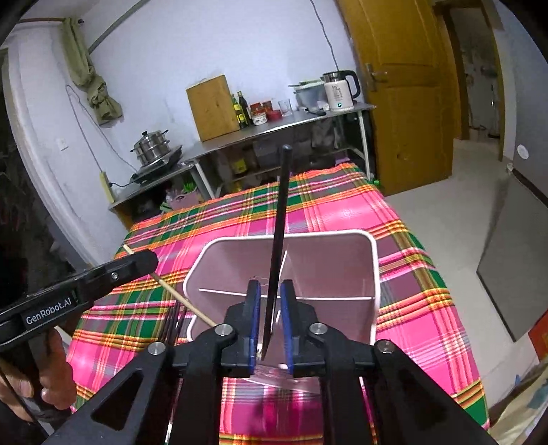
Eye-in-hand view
**Answer this for the image: the spot at (202, 146) closer to the camera than the spot at (318, 372)?**
nope

**Which sits further from the lens, the spot at (395, 323) or the spot at (304, 94)?**
the spot at (304, 94)

**What is the distance between the camera and the spot at (308, 73)? A rough figure will do.**
1.3 m

**From the camera's point of view, is the spot at (179, 155) more than 0.66 m away?**
yep

